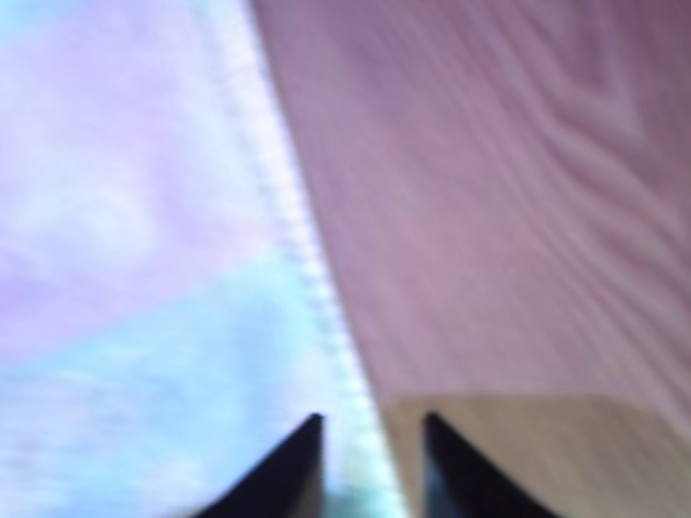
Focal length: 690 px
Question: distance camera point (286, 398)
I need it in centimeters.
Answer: 19.1 cm

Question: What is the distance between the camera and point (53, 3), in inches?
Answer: 7.9 in

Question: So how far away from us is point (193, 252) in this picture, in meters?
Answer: 0.194 m

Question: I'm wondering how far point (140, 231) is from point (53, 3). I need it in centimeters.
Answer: 6.9 cm

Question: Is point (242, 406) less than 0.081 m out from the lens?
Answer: no

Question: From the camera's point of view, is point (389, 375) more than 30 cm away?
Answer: no

